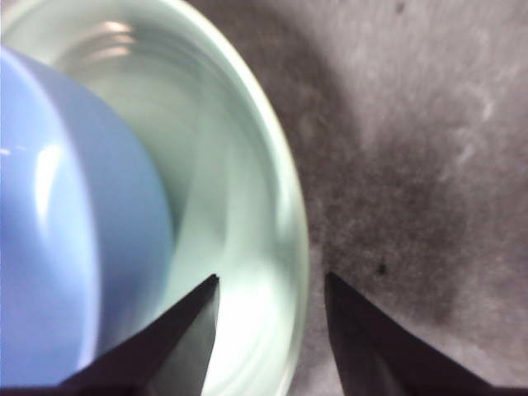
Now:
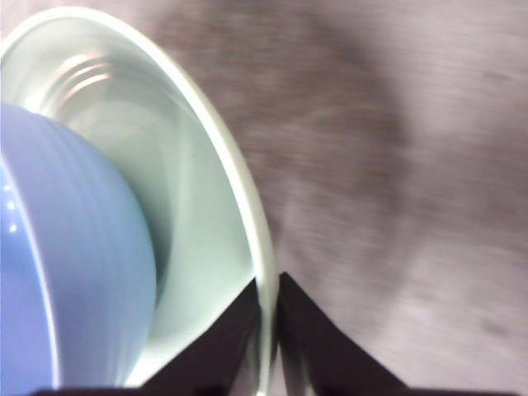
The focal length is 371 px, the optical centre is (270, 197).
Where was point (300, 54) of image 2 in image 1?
out of view
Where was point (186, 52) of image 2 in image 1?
out of view
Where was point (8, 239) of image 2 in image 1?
out of view
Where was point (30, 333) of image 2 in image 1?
out of view
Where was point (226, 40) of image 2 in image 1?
out of view
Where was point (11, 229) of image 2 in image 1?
out of view
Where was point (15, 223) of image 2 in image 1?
out of view
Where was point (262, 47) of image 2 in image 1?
out of view
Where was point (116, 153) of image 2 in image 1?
out of view
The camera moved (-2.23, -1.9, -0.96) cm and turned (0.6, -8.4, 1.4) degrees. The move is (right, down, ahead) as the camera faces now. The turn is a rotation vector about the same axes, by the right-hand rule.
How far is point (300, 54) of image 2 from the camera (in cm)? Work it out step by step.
Same point in image 1: out of view, so can't triangulate
Depth by eye: about 15.5 cm
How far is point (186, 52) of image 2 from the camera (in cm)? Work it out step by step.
Same point in image 1: out of view, so can't triangulate
Depth by eye: about 19.3 cm
